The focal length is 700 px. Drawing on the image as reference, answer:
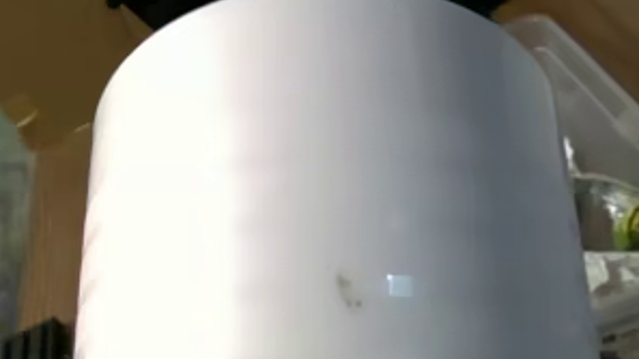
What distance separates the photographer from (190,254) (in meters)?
0.075

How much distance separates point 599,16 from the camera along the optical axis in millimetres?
779

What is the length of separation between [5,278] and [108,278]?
120.3 cm

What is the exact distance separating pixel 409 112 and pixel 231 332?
0.098ft

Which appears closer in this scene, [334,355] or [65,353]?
[334,355]

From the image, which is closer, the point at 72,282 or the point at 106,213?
the point at 106,213

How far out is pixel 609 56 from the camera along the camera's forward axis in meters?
0.726

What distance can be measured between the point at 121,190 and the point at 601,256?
19.36 inches

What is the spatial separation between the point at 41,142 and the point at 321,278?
103.1 centimetres

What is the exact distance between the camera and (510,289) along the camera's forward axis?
2.92 inches

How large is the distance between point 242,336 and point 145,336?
12mm

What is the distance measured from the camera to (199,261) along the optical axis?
0.074m

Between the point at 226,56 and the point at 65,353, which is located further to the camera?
the point at 65,353

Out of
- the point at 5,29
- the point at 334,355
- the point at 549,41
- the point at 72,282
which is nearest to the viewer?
the point at 334,355

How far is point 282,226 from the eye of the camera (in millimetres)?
72

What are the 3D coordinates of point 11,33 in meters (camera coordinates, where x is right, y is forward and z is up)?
(-0.404, 0.910, 0.192)

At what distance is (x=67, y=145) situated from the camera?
1000 mm

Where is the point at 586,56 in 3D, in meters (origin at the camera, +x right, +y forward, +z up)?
(0.230, 0.598, 0.106)

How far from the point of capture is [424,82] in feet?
0.257

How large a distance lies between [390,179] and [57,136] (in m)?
1.021

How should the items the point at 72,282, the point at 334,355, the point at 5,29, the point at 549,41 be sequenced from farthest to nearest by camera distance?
the point at 5,29, the point at 72,282, the point at 549,41, the point at 334,355

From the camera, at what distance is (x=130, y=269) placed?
0.079m

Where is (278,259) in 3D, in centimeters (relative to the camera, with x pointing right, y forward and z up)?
(-0.4, 7.1, -0.8)
